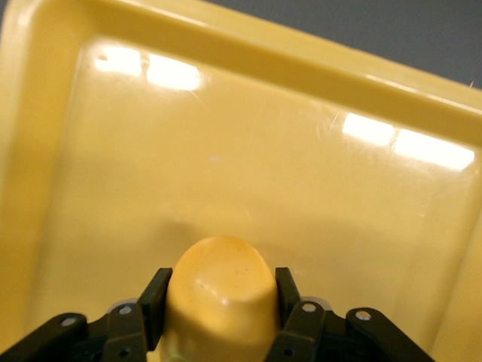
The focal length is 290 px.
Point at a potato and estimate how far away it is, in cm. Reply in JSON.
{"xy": [220, 290], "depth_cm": 12.6}
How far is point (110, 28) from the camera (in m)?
0.170
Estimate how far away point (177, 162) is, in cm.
18.7
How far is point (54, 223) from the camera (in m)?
0.186
